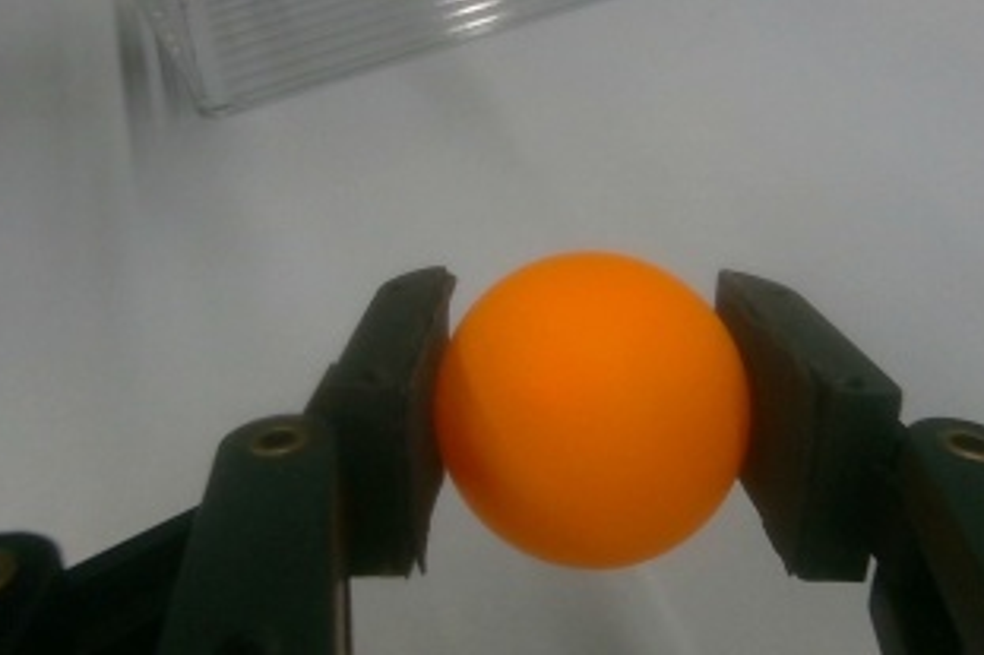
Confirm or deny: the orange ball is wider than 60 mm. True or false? false
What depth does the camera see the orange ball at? 76 mm
